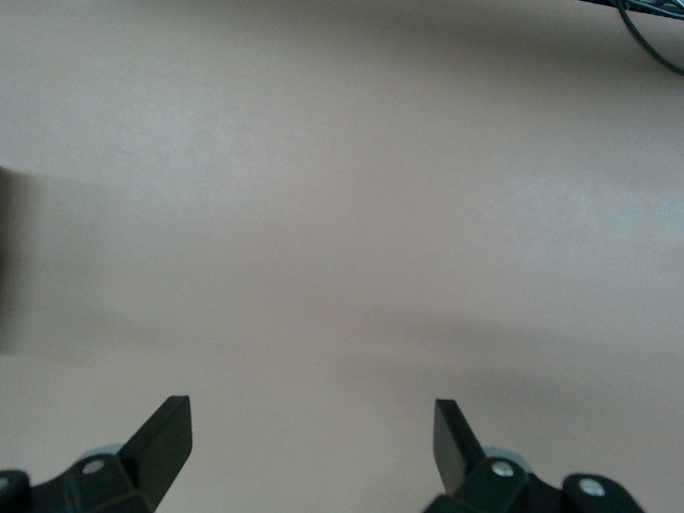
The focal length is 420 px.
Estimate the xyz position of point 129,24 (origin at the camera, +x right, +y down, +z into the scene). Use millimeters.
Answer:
(-283, -308, 538)

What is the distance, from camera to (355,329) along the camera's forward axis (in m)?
0.57

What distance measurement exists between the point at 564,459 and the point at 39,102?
880mm

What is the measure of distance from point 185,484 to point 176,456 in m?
0.55

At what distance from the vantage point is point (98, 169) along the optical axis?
1.816 feet

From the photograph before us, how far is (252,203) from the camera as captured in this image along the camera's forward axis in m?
0.56

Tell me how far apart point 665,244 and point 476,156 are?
291 millimetres

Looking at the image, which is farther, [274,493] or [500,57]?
[274,493]

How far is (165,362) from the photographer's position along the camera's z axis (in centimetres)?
57.6

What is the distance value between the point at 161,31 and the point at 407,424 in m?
0.63

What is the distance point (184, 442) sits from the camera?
144 millimetres

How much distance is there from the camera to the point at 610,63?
1.788 feet

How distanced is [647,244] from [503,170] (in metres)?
0.23

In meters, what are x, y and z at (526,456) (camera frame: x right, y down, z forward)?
(0.261, 0.286, 0.590)

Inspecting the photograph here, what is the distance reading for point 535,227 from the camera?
0.56 metres

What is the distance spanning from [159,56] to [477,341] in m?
0.58

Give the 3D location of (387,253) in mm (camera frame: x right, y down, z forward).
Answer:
(58, -6, 565)

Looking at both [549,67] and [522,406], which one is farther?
[522,406]

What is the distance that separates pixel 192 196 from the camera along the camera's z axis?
21.93 inches

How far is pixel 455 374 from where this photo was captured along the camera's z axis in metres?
0.58

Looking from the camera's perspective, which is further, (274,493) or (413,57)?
(274,493)
